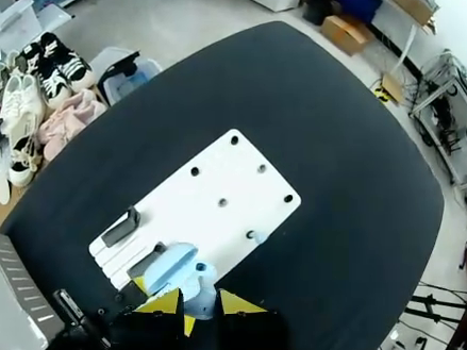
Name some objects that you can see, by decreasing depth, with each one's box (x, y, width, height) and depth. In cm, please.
- black and white sneaker: [40, 33, 57, 60]; 60.6 cm
- black and white sneaker: [37, 57, 34, 53]; 59.6 cm
- white sneaker: [21, 74, 24, 55]; 58.6 cm
- white sneaker: [9, 113, 32, 74]; 54.7 cm
- white board with holes: [89, 130, 212, 159]; 32.3 cm

